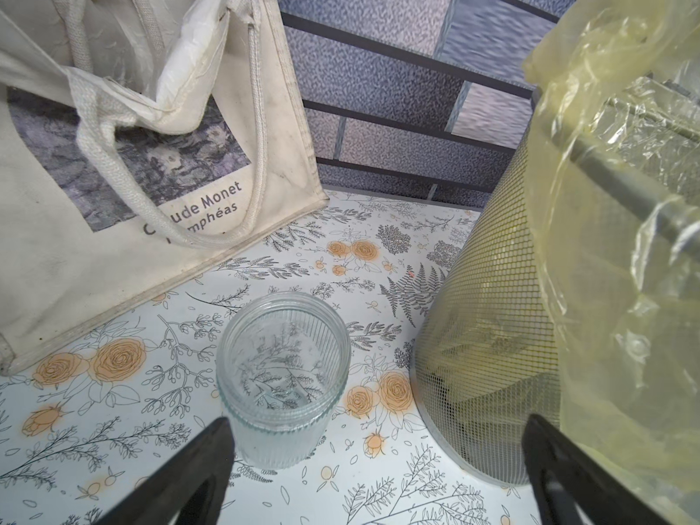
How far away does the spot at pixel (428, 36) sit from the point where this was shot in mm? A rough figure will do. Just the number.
405
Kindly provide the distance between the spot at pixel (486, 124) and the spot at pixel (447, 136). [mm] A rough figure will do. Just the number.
71
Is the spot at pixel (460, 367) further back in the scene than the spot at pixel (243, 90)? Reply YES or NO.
NO
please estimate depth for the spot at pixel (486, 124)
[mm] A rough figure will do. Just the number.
503
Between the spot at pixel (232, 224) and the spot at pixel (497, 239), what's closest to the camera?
spot at pixel (497, 239)
